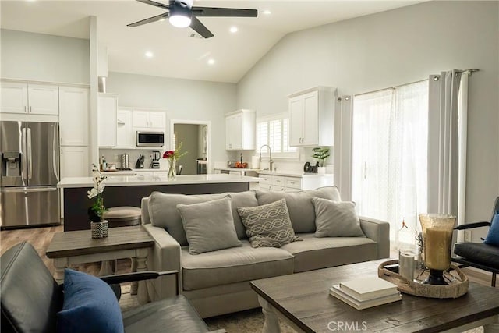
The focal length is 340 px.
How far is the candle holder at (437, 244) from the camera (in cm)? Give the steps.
Edges: (437, 214), (437, 285)
Physical size ≈ 37.0 cm
Apparent size = 285 - 214 = 71 px
Distance from the camera = focal length · physical size / apparent size = 340 · 37.0 / 71 = 177.2 cm
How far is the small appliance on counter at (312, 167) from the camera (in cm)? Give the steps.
Edges: (303, 167), (319, 166)
Physical size ≈ 27.5 cm
Apparent size = √((319 - 303)² + (167 - 166)²) = 16 px
Distance from the camera = focal length · physical size / apparent size = 340 · 27.5 / 16 = 584.4 cm
